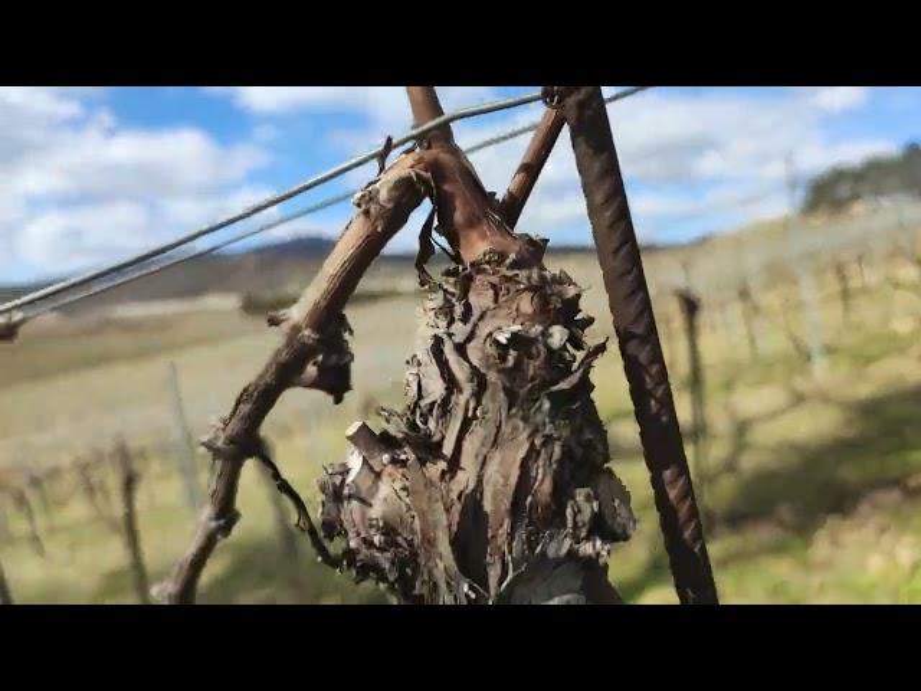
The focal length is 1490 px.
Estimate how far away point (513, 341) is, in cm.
46.3
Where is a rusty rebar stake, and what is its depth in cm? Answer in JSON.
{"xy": [639, 341], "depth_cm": 50.7}
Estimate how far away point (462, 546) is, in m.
0.466
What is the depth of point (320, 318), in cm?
49.8
